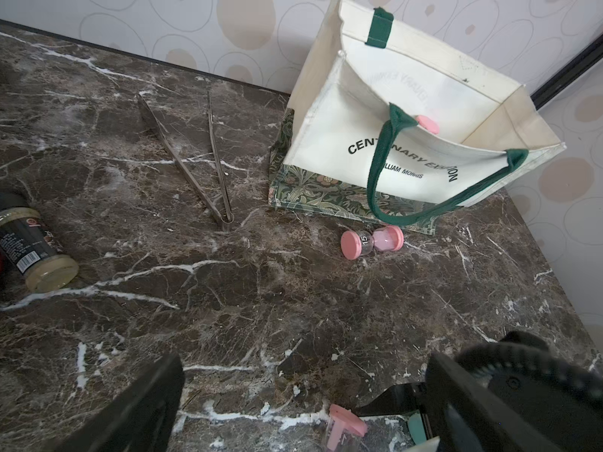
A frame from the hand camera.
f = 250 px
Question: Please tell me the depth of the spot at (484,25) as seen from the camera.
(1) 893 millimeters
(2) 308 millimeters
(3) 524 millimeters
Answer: (3) 524 millimeters

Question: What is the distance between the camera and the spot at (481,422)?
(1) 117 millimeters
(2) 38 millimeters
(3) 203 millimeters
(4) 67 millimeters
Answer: (4) 67 millimeters

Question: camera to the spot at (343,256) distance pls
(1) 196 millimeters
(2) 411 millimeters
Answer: (2) 411 millimeters

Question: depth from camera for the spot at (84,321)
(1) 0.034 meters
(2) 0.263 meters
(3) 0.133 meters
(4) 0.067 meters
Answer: (2) 0.263 meters

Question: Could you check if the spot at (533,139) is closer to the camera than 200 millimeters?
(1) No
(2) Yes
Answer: (1) No

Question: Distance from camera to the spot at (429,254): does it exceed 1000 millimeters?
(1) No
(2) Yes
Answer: (1) No

